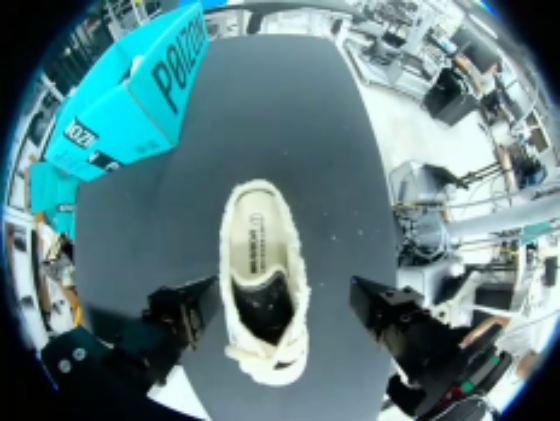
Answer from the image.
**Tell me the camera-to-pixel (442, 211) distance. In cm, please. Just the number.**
77

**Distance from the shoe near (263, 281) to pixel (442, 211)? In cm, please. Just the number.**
110

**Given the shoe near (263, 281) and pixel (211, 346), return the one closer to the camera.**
shoe near (263, 281)

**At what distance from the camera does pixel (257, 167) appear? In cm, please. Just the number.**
26

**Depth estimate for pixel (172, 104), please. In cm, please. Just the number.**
21

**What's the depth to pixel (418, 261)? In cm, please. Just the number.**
81

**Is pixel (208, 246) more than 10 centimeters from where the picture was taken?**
yes

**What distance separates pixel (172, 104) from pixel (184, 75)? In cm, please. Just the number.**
8

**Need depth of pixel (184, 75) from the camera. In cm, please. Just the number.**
22

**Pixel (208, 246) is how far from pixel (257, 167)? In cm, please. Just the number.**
13

